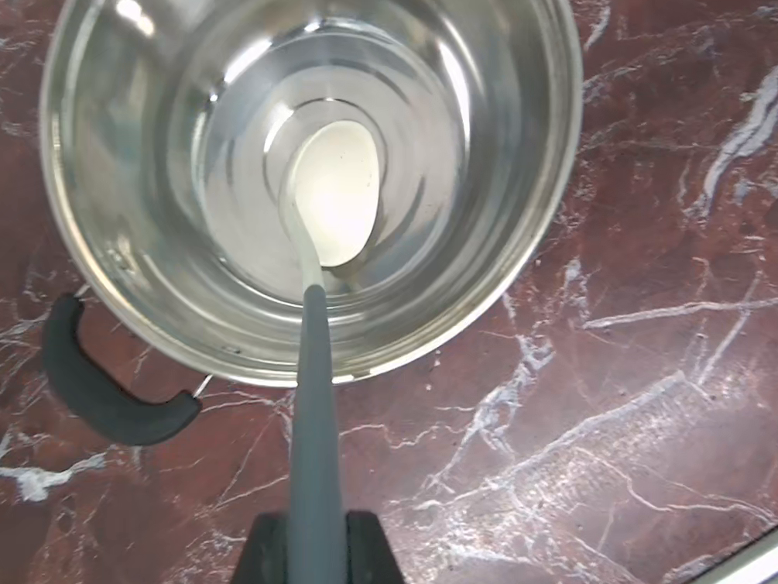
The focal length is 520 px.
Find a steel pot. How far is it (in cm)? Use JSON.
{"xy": [127, 17], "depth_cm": 29.2}
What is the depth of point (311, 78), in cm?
36.8
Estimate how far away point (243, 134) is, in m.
0.369
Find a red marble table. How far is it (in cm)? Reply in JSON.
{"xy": [738, 193], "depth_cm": 32.3}
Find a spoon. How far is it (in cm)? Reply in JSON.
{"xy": [335, 193], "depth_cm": 29.6}
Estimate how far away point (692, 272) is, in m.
0.321
